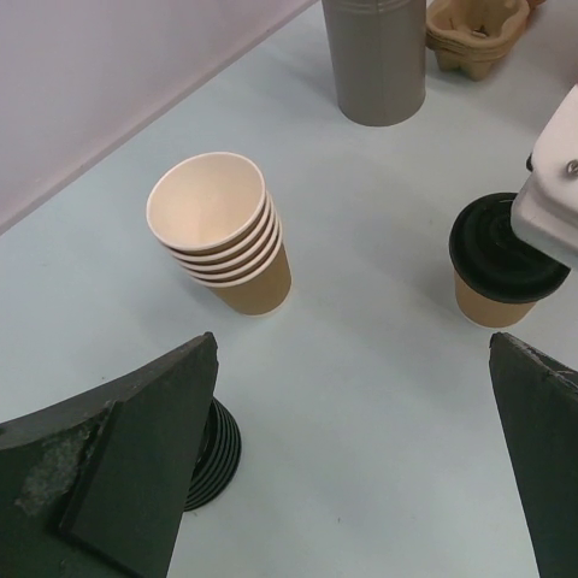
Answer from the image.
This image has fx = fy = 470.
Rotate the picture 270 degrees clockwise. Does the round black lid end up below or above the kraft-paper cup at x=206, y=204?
Above.
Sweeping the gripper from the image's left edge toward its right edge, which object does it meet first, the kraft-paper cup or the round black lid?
The kraft-paper cup.
